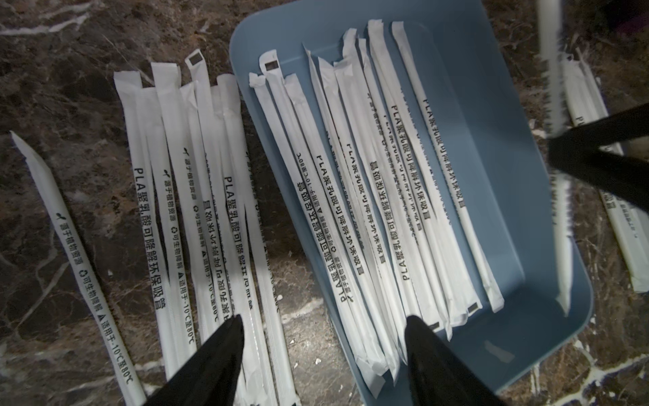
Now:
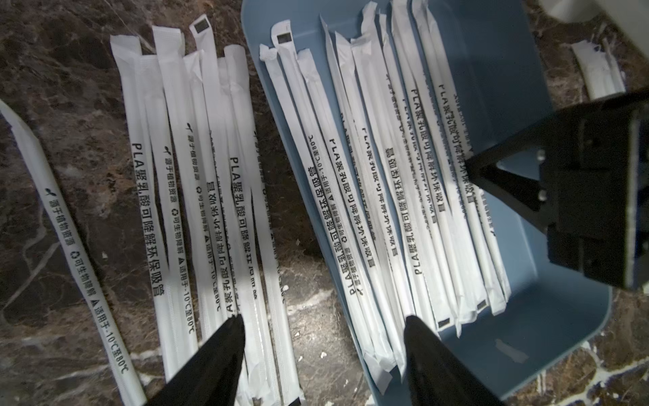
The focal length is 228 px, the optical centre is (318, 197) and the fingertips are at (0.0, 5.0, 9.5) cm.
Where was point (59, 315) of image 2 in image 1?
[68, 330]
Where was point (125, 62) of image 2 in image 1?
[128, 95]
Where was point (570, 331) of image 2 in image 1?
[559, 328]
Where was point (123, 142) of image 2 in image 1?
[126, 167]
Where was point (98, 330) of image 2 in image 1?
[104, 343]
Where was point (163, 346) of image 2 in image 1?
[165, 356]
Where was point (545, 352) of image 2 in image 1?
[533, 350]
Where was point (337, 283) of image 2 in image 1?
[327, 292]
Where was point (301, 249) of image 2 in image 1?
[294, 259]
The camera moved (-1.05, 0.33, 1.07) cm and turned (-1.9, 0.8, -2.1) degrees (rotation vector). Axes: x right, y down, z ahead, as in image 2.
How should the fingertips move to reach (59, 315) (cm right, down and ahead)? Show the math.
In image 1: (68, 330)
Lens distortion: small
Without the rotation = (68, 330) rotated by (1.9, -0.8, 2.1) degrees = (61, 313)
Disparity in x = 61 - 59 = 2 px, too small to triangulate
Estimated depth ~ 13.7 cm
Right of the camera ~ -15.7 cm
Down from the camera ~ 6.7 cm
Offset = (right, down, depth) - fingertips = (-15.7, 6.7, 13.7) - (0.0, 5.0, 9.5) = (-15.7, 1.7, 4.2) cm
If I closed now, would that point be between the fingertips? no
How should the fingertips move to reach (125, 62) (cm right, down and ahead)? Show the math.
In image 1: (128, 95)
Lens distortion: small
Without the rotation = (128, 95) rotated by (1.9, -0.8, 2.1) degrees = (124, 77)
Disparity in y = 77 - 62 = 15 px
Pixels from centre = 77 - 197 = -120 px
Depth = (focal length * move down - pixels from centre * move ahead) / disparity = (228 * 0.33 - (-120) * 1.07) / 15 = (75.24 - (-128.4)) / 15 = 203.64 / 15 = 13.6 cm
Right of the camera ~ -11.6 cm
Down from the camera ~ -7.6 cm
Offset = (right, down, depth) - fingertips = (-11.6, -7.6, 13.6) - (0.0, 5.0, 9.5) = (-11.6, -12.6, 4.1) cm
If I closed now, would that point be between the fingertips? no
